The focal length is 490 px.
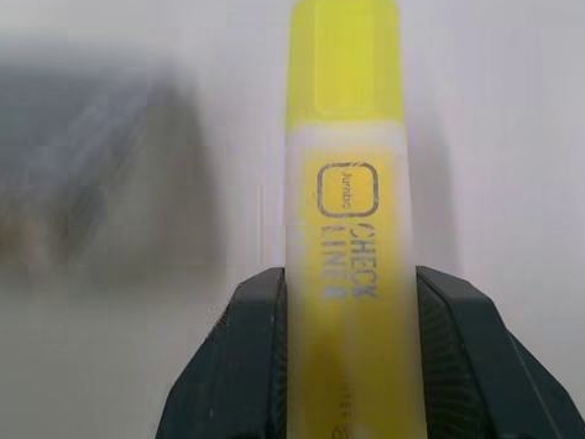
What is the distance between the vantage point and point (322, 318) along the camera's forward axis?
0.270 feet

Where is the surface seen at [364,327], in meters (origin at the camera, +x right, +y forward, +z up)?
(0.012, 0.081, -0.018)

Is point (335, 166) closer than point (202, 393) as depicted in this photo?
No

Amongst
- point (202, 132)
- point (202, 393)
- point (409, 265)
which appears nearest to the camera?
point (202, 393)

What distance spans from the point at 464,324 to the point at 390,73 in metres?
0.056

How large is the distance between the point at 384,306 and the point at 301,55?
0.183 feet

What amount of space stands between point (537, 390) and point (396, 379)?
23 millimetres

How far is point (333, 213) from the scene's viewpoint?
9.0 centimetres

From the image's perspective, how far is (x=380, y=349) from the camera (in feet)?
0.263

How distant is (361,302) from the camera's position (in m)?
0.083

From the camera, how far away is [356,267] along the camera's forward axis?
8.5 cm

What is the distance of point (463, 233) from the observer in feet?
0.516

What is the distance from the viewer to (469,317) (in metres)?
0.070

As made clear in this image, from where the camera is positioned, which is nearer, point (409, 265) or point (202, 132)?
point (409, 265)

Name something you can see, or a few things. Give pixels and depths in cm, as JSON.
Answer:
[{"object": "highlighter", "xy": [345, 259], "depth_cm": 8.6}]

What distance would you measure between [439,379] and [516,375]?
1.3cm

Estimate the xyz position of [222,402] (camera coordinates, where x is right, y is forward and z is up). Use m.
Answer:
(-0.009, 0.060, -0.023)

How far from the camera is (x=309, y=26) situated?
0.105 meters
